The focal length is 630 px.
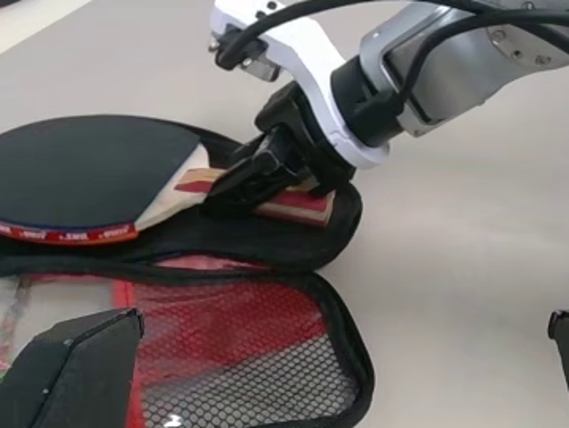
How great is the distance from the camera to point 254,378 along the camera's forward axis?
294 millimetres

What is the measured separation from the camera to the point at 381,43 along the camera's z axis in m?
0.317

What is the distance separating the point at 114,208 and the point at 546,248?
10.18 inches

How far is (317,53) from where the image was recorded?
338 mm

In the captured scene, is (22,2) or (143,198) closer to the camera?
(143,198)

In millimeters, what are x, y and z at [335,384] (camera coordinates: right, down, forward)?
(24, 80, 291)

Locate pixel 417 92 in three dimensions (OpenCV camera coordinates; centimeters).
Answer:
(6.6, -6.0, 31.9)

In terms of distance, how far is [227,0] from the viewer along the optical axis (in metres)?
0.347

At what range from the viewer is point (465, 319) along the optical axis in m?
0.321

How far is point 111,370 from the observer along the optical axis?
0.290 ft

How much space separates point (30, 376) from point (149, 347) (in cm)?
24.9

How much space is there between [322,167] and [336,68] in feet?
0.174

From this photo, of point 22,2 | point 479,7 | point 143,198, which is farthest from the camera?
point 22,2

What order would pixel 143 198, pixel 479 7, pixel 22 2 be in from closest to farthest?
pixel 479 7 < pixel 143 198 < pixel 22 2

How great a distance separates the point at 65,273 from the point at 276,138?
0.143 m

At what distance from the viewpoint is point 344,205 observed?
38.9 centimetres

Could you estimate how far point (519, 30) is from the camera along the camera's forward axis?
282 millimetres

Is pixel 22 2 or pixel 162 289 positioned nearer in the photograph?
pixel 162 289

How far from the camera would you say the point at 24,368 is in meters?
0.072

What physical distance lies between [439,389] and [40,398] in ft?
0.823

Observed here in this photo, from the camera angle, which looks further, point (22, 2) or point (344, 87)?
point (22, 2)

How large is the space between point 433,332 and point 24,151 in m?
0.317

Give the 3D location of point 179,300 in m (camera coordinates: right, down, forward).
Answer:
(-0.056, 0.047, 0.339)
